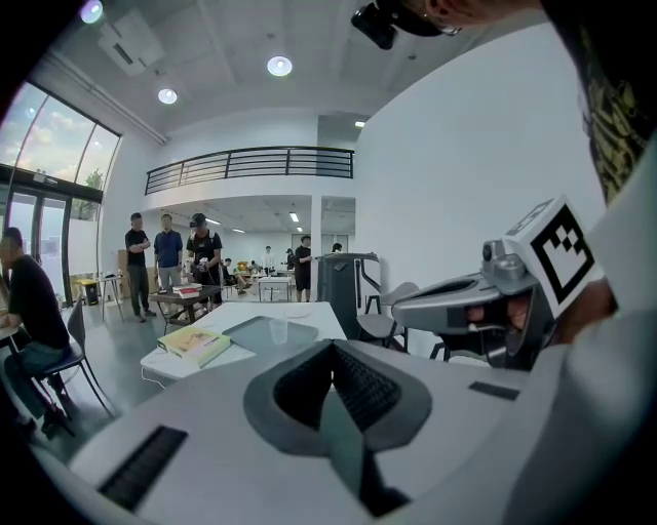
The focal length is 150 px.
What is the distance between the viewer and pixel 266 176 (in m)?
3.069

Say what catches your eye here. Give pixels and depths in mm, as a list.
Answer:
- cup [277,330]: 490 mm

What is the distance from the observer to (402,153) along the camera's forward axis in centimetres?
147.0

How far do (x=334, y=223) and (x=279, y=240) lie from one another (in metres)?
2.404

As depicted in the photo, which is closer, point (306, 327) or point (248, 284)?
point (306, 327)

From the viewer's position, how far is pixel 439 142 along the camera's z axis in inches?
37.31

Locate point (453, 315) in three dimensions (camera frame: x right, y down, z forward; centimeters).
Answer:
(9.1, 3.8, 9.2)

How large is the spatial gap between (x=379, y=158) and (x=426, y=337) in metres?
2.435

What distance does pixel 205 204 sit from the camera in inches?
132.24

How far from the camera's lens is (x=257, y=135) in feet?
10.175

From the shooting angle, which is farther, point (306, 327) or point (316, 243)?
point (316, 243)

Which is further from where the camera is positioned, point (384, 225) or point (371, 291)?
point (384, 225)

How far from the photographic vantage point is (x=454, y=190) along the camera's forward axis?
36.11 inches

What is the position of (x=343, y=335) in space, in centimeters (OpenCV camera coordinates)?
(5.6, 28.8, 58.1)

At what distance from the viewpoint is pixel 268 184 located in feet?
10.101

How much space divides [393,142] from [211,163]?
423.4 centimetres

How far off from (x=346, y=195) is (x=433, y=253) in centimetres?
251.8

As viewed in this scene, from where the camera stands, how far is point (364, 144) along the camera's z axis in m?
2.518
